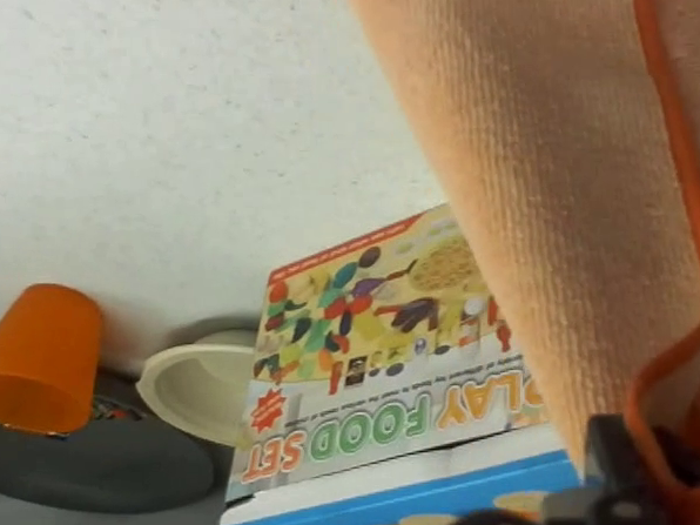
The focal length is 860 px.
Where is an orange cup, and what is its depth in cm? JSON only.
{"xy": [32, 370], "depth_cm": 53.0}
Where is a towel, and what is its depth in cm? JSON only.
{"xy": [497, 21], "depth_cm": 20.2}
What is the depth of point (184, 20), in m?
0.401
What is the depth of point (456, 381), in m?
0.421
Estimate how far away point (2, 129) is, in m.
0.462
